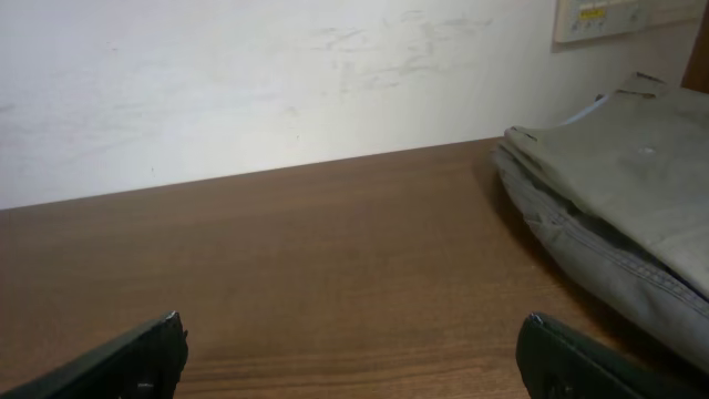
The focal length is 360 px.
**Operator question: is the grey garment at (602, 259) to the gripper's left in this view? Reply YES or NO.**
NO

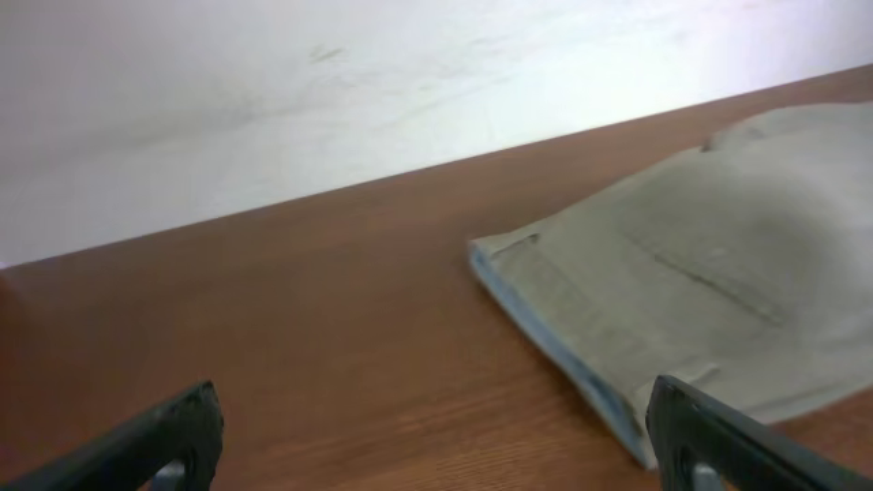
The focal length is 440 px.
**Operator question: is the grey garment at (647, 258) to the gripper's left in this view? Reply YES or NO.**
NO

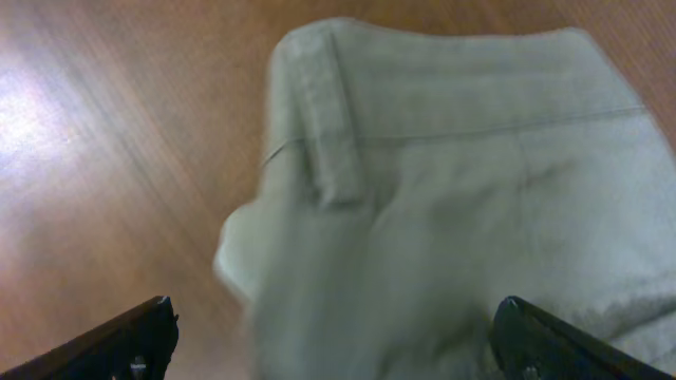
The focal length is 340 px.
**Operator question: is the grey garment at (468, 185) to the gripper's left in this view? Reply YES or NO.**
NO

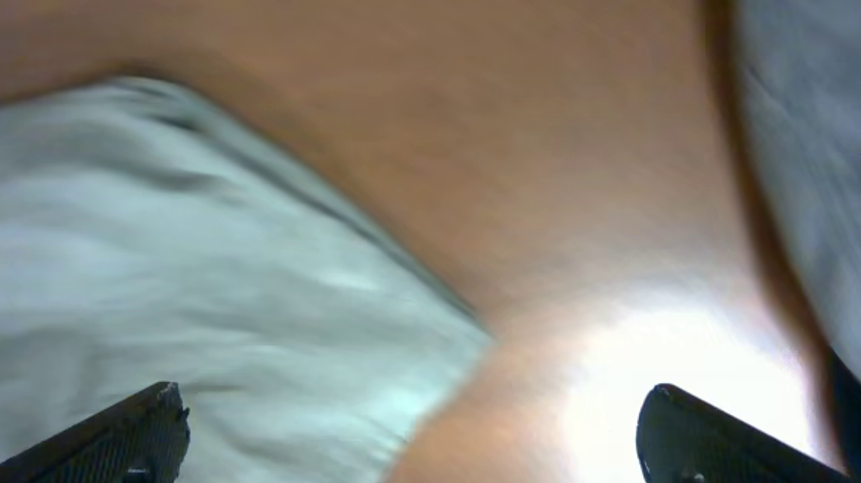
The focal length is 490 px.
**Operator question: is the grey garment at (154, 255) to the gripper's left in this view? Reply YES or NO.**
YES

